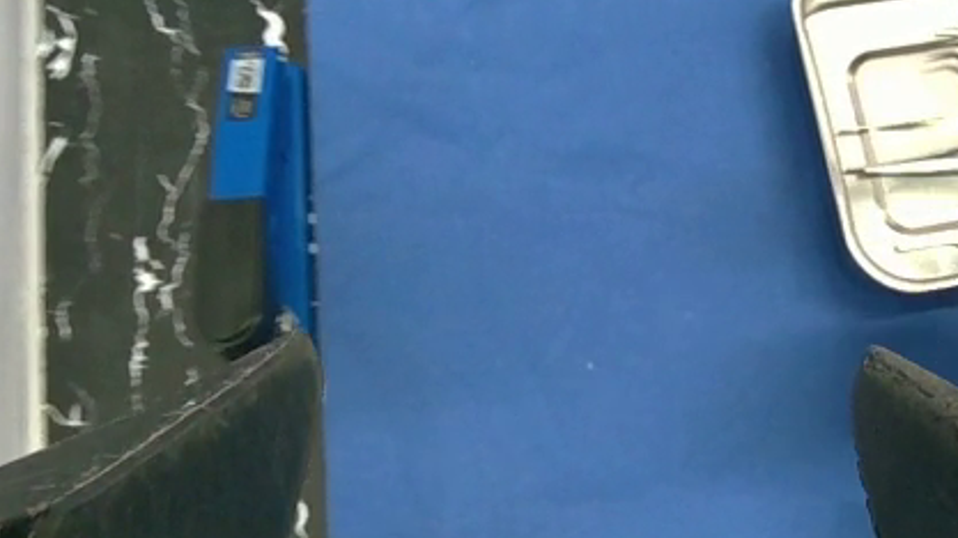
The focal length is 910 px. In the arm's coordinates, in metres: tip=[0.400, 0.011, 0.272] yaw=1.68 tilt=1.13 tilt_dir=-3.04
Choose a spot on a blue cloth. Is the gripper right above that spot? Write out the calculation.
Blue cloth: at (603, 320)
Spot straight below the gripper: (580, 437)
Error right in the image ≈ 0.010 m
Error up in the image ≈ 0.051 m
Image right, in the arm's axes = (cos(yaw), sin(yaw)) = (cos(1.68), sin(1.68)) = (-0.109, 0.994)
Image up, in the arm's axes = (-sin(yaw), cos(yaw)) = (-0.994, -0.109)
Move = error right · image right + error up · image up = 0.010 · (-0.109, 0.994) + 0.051 · (-0.994, -0.109) = (-0.052, 0.004) m
Goal = tip + move = (0.400, 0.011) + (-0.052, 0.004) = (0.348, 0.015) m
Distance to move = √((-0.052)² + 0.004²) = 0.052 m
Lined up (within 0.02 m)? 0.052 ≥ 0.02, so no
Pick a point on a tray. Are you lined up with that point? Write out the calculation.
Tray: at (874, 5)
Spot straight below the gripper: (580, 437)
Error right in the image ≈ 0.143 m
Error up in the image ≈ 0.209 m
Image right, in the arm's axes = (cos(yaw), sin(yaw)) = (cos(1.68), sin(1.68)) = (-0.109, 0.994)
Image up, in the arm's axes = (-sin(yaw), cos(yaw)) = (-0.994, -0.109)
Move = error right · image right + error up · image up = 0.143 · (-0.109, 0.994) + 0.209 · (-0.994, -0.109) = (-0.223, 0.119) m
Goal = tip + move = (0.400, 0.011) + (-0.223, 0.119) = (0.177, 0.130) m
Distance to move = √((-0.223)² + 0.119²) = 0.253 m
Lined up (within 0.02 m)? 0.253 ≥ 0.02, so no
